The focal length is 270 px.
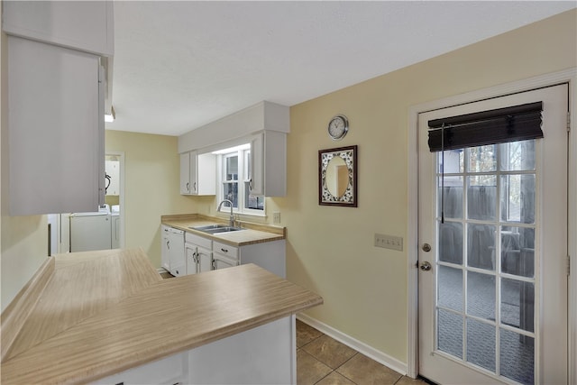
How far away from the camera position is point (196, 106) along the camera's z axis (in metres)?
3.04

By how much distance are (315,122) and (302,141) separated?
0.25 meters

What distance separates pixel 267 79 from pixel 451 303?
2.22 metres

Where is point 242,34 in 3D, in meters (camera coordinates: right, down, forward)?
(-0.27, -0.94, 1.60)

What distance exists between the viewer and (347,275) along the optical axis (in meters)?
2.46

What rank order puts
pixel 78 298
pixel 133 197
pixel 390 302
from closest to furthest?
1. pixel 78 298
2. pixel 390 302
3. pixel 133 197

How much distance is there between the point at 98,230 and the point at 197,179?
2.14 m

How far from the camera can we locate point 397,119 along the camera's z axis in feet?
6.91

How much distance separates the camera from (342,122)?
2.48 m

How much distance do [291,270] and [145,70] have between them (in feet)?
7.70

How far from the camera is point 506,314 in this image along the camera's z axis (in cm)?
165

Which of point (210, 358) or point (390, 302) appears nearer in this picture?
point (210, 358)

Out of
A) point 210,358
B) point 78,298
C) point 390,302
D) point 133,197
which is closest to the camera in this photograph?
point 210,358

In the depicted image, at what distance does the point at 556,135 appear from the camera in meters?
1.45

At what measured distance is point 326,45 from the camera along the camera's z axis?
5.66 ft

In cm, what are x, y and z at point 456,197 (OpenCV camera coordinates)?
(117, 3, 186)

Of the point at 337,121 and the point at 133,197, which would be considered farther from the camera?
the point at 133,197

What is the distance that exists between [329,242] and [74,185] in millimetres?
2058

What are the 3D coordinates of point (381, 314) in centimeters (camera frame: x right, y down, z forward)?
(77, 100, 221)

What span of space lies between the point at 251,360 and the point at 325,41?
5.89 ft

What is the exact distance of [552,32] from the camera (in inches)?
57.2

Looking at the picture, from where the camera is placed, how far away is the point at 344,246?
8.13 feet
